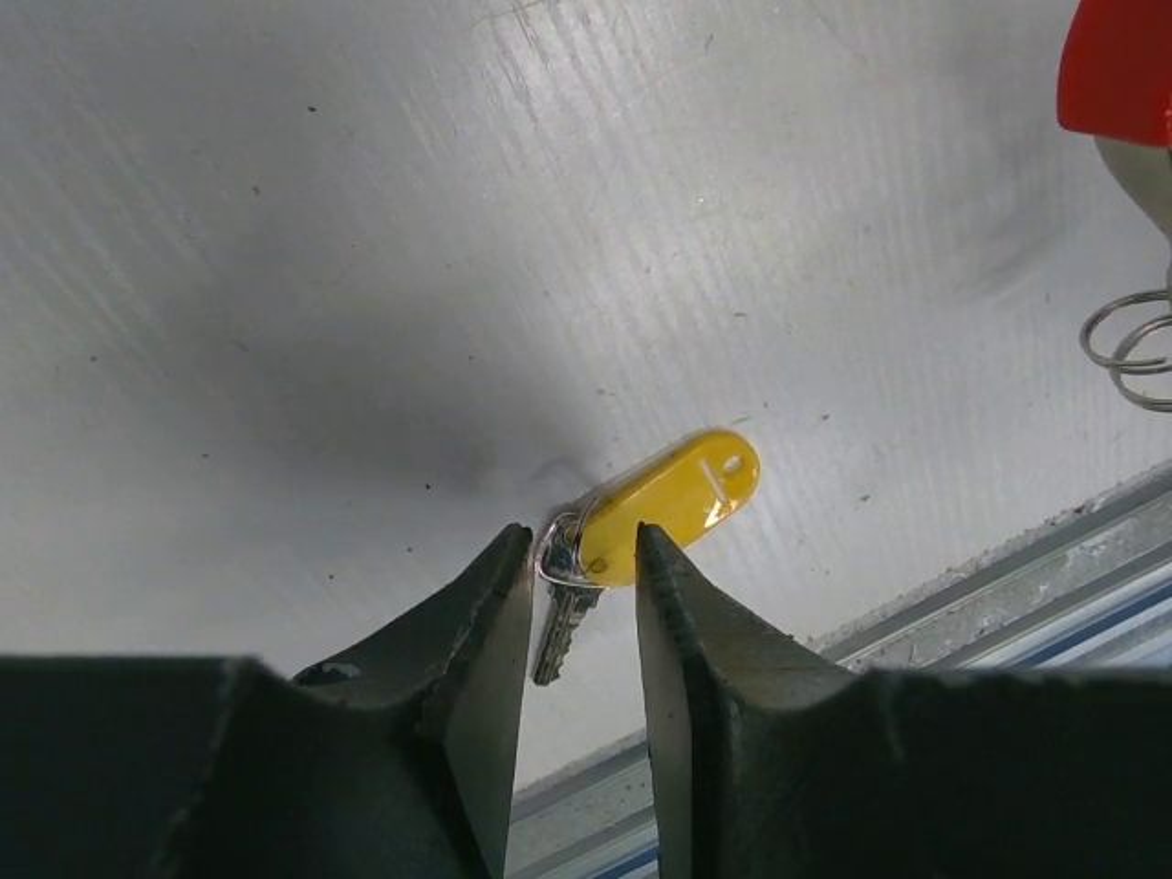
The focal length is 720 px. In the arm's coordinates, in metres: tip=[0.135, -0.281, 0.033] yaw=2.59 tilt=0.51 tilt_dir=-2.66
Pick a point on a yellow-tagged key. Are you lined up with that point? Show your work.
Yellow-tagged key: at (693, 486)
Where the gripper would land: (568, 495)
Offset right in the image ≈ 0.029 m
Offset up in the image ≈ 0.000 m
Image right, in the arm's axes = (cos(yaw), sin(yaw)) = (cos(2.59), sin(2.59)) = (-0.852, 0.524)
Image up, in the arm's axes = (-sin(yaw), cos(yaw)) = (-0.524, -0.852)
Move = offset right * image right + offset up * image up = 0.029 * (-0.852, 0.524) + 0.000 * (-0.524, -0.852) = (-0.025, 0.015) m
Target = tip + move = (0.135, -0.281) + (-0.025, 0.015) = (0.110, -0.266) m
Distance to move = sqrt((-0.025)^2 + 0.015^2) = 0.029 m
Lined up (within 0.02 m)? 0.029 >= 0.02, so no
